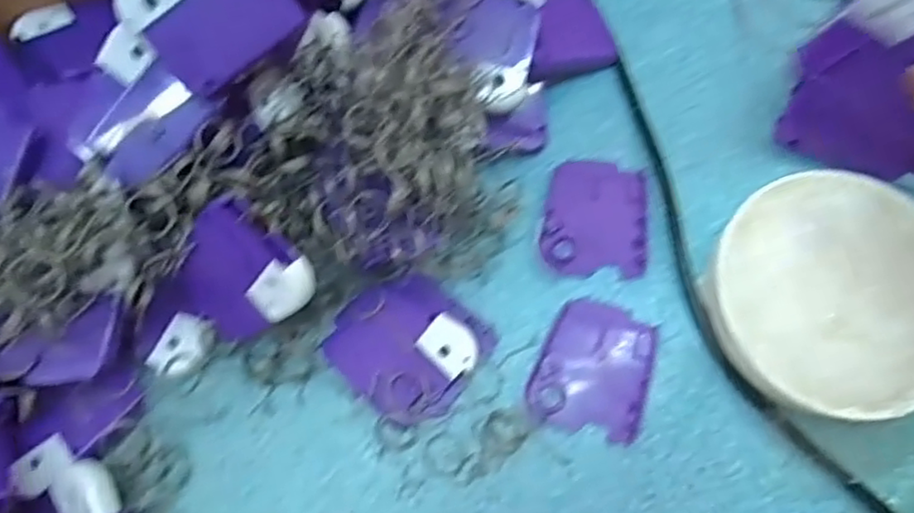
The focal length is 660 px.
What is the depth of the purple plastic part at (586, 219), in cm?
32.2
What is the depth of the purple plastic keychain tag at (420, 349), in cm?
30.1
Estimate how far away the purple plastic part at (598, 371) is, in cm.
30.1
